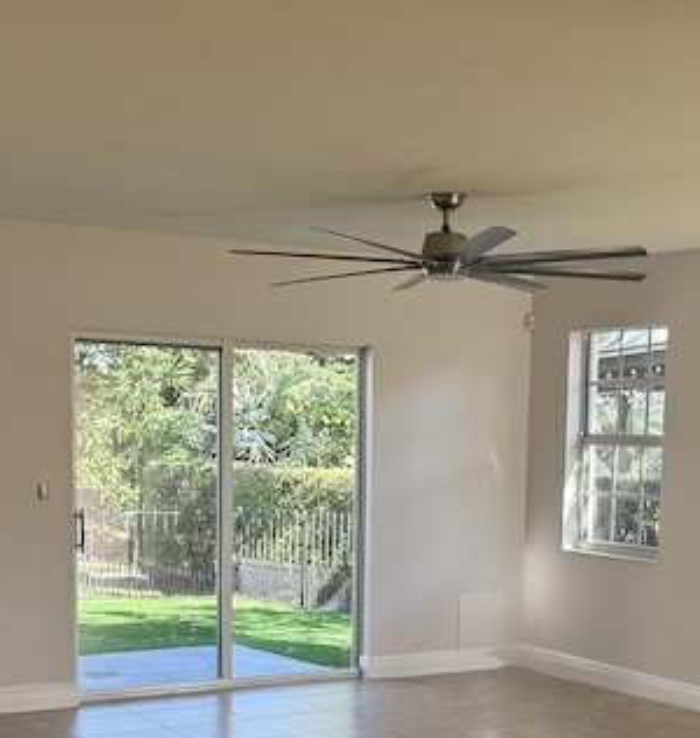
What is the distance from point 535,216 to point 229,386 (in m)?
2.11

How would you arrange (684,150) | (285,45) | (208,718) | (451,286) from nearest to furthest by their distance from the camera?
(285,45) → (684,150) → (208,718) → (451,286)

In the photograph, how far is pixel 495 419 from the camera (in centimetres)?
798

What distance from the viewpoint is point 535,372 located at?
316 inches

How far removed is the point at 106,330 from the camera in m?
6.81

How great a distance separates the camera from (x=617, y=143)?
172 inches

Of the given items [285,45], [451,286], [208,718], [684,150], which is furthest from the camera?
[451,286]

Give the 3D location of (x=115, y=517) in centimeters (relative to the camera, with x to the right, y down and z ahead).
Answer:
(-124, 79, 690)

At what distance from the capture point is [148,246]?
6888 millimetres

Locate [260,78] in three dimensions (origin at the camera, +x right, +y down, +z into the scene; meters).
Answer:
(-0.24, -0.78, 3.66)

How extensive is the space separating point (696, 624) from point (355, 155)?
3.51 metres

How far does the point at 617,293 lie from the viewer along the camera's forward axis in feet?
24.4

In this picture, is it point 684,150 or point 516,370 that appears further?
point 516,370

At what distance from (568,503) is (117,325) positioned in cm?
285

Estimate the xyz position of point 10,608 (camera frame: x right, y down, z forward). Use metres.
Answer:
(-1.70, 1.20, 6.51)

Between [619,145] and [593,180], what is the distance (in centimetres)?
61

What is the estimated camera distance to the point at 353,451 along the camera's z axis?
7.63 metres

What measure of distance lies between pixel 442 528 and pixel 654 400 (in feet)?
4.86

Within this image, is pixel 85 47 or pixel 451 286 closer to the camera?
pixel 85 47

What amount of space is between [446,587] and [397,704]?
1.08m

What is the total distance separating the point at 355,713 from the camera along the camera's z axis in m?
6.66

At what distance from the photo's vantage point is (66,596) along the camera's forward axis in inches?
262

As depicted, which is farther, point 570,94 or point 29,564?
point 29,564
